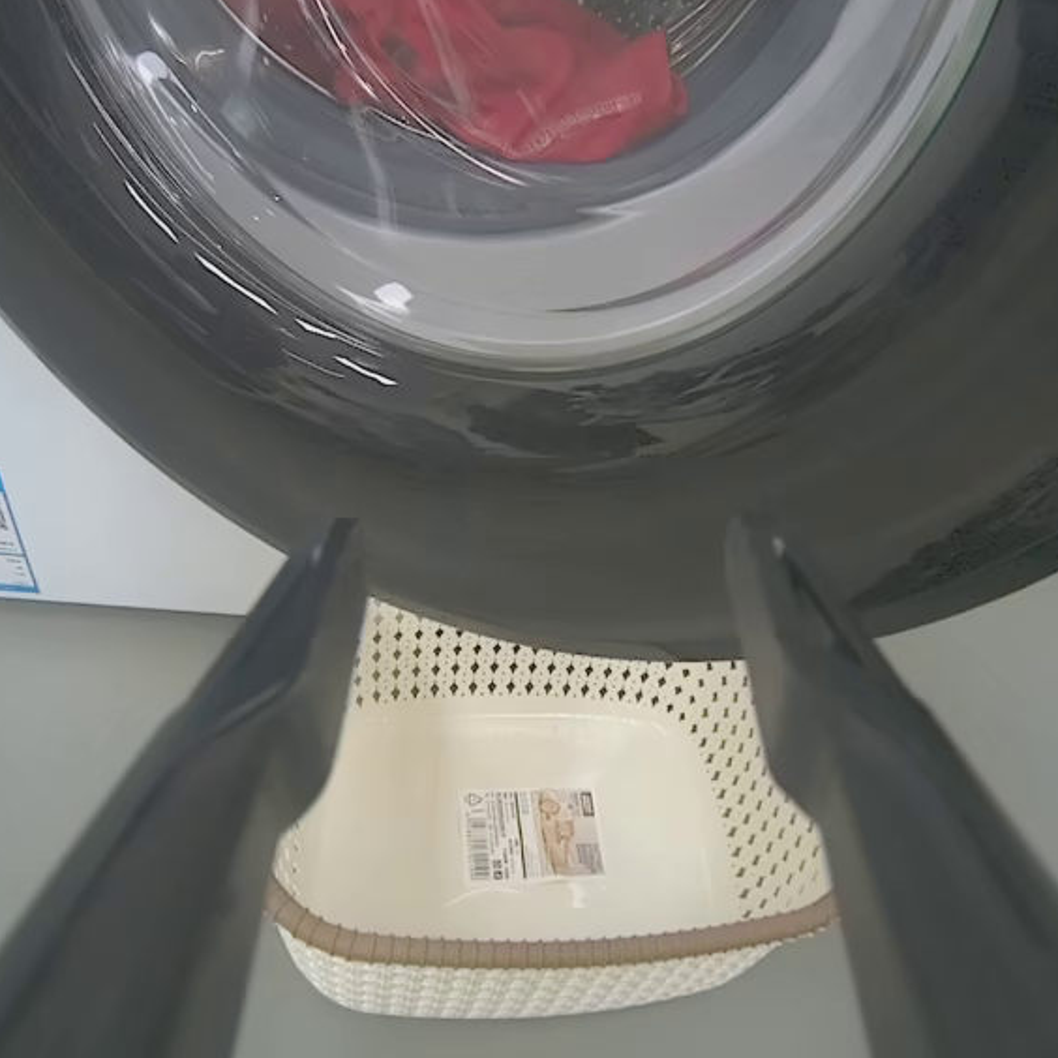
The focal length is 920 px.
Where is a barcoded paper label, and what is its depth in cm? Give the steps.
Location: (533, 841)
Opposite edges: (464, 835), (599, 835)
Span in the image = 599 − 464 = 135 px
Physical span ≈ 8.0 cm
Depth = focal length × physical span ÷ span in the image = 920 × 8.0 ÷ 135 = 54.5 cm
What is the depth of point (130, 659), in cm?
58.4
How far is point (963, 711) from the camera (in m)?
0.661
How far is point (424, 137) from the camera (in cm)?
44.9
